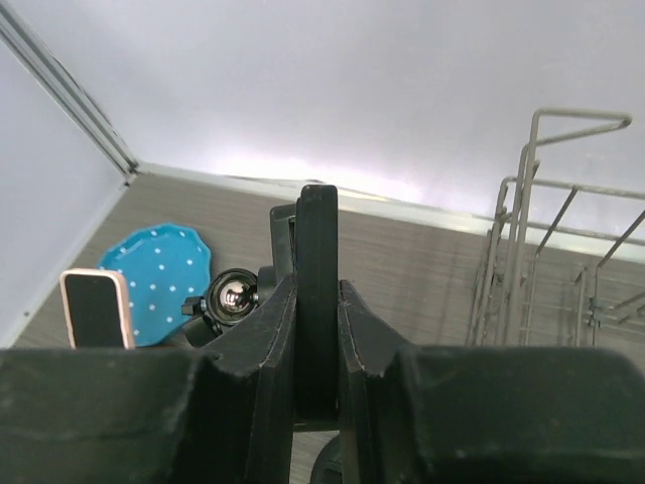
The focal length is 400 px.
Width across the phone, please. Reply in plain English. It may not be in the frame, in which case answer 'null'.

Roughly 1.1 centimeters.

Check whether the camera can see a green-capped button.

No

